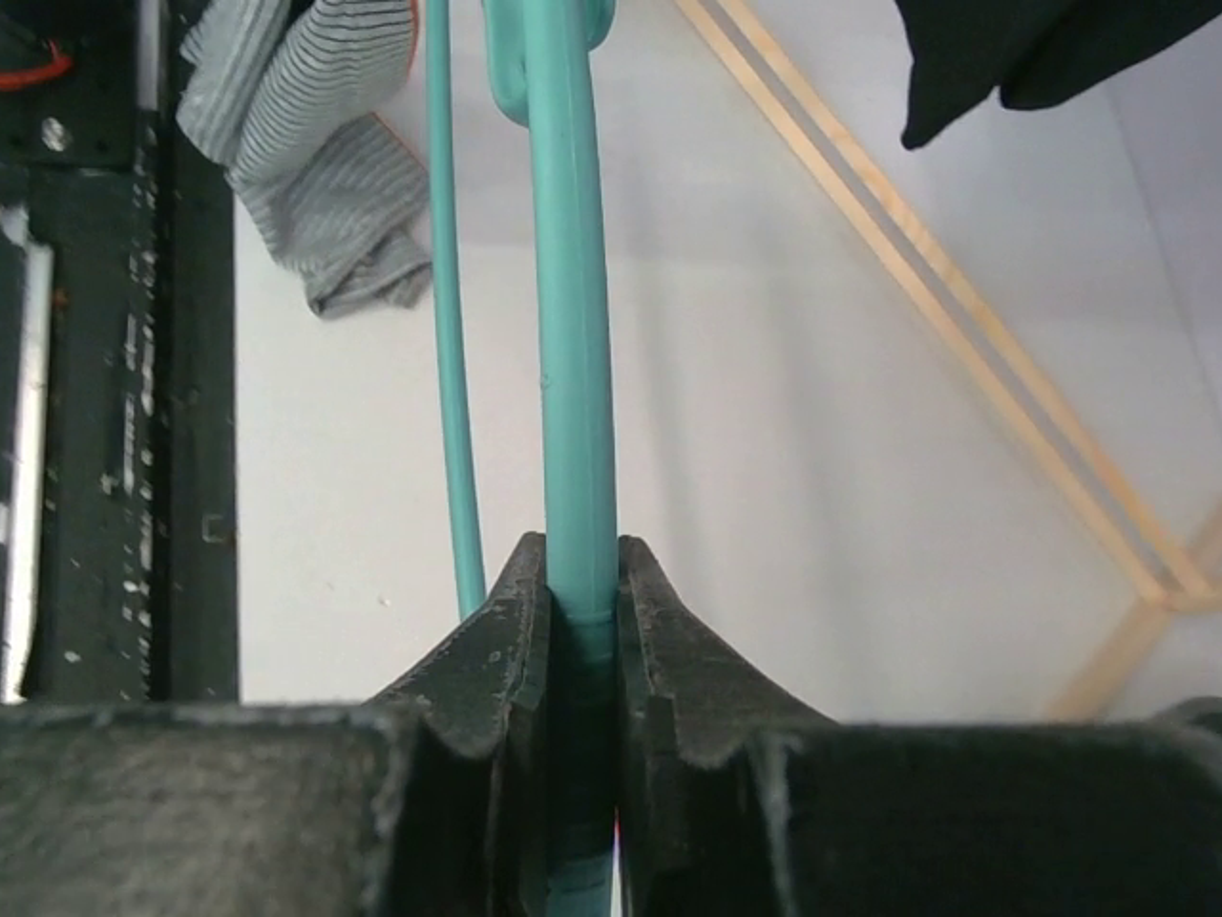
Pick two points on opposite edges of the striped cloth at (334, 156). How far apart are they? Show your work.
Real size ≈ 11.5 cm
Endpoints: (211, 160), (416, 155)
Apparent size = √((416 − 211)² + (160 − 155)²) = 205 px
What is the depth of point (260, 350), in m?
0.444
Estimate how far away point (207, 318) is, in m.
0.445
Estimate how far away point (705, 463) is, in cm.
49.9
